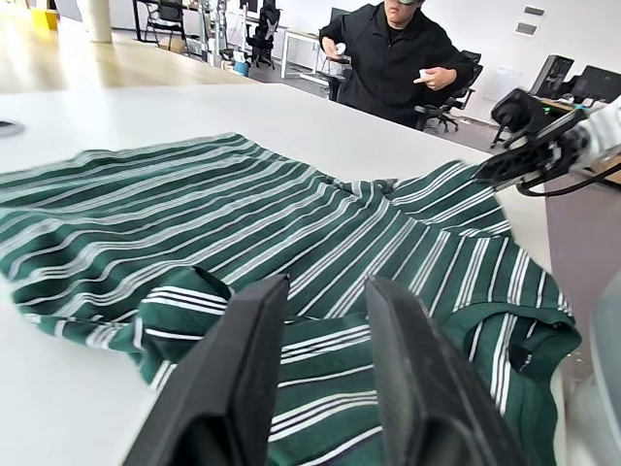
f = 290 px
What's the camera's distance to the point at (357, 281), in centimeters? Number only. 23.3
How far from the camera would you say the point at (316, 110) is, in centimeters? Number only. 68.4
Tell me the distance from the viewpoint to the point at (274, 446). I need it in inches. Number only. 5.3
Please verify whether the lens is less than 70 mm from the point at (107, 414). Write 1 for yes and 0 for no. 0
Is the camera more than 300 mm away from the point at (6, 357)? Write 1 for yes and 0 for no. 0
